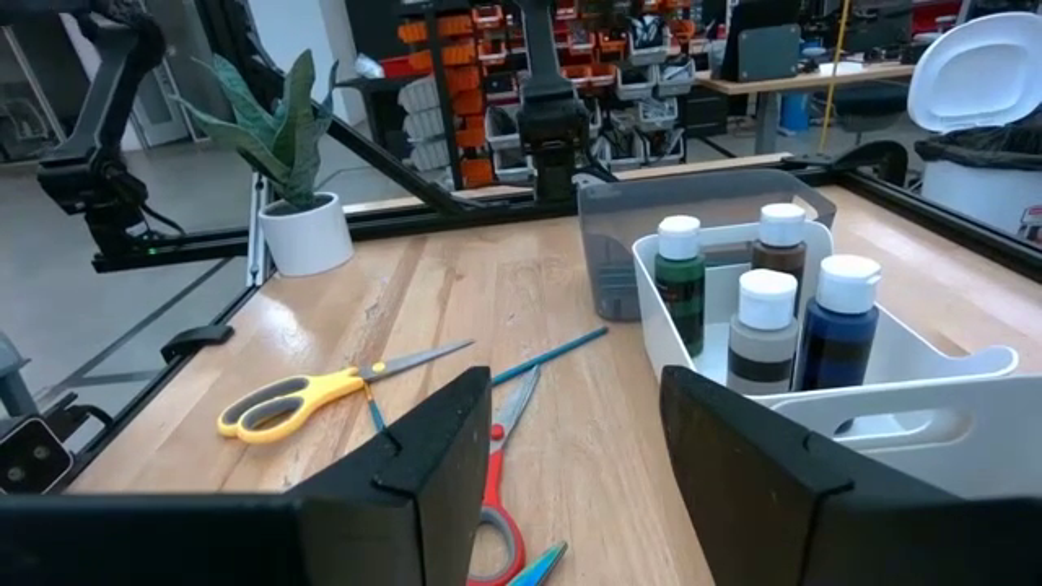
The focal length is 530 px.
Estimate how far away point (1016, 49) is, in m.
1.710
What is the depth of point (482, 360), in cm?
41.5
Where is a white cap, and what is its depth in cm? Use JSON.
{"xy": [849, 279], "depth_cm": 26.4}
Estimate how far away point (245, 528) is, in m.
0.035
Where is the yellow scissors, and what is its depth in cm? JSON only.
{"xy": [290, 397], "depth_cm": 38.9}
